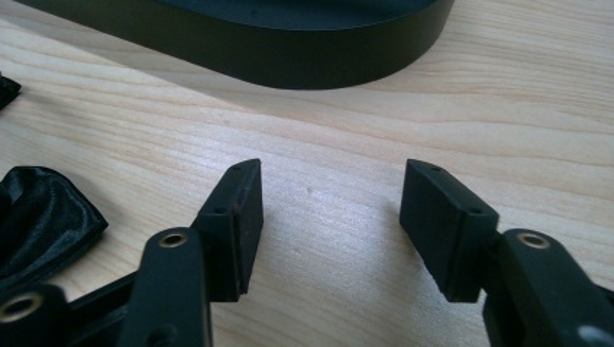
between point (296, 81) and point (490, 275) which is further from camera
point (296, 81)
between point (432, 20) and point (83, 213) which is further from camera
point (432, 20)
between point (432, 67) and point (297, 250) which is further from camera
point (432, 67)
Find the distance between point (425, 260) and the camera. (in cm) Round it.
8 cm
